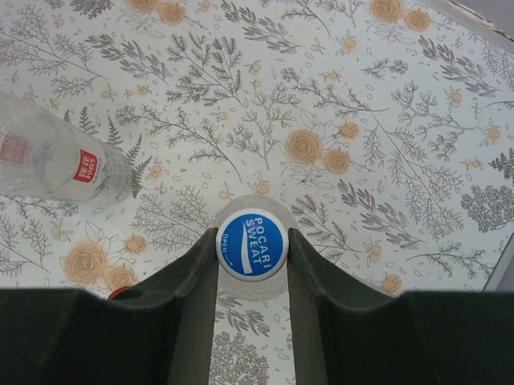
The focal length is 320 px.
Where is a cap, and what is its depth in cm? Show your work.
Position in the image: (252, 241)
Opposite edges: (252, 208), (252, 281)
Apparent size = 281 - 208 = 73 px
Physical size ≈ 3.0 cm
Distance from the camera = focal length · physical size / apparent size = 320 · 3.0 / 73 = 13.2 cm
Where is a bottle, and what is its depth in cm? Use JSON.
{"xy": [50, 160], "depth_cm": 21.1}
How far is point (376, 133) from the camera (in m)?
0.355
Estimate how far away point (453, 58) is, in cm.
36.9
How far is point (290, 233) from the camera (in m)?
0.137
